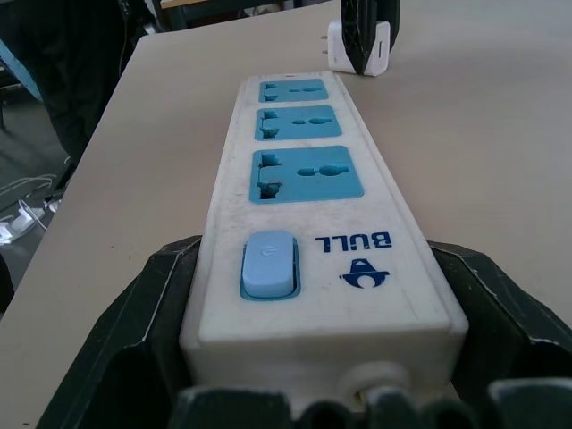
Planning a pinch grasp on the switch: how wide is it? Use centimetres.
1.0
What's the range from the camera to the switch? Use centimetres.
6.9
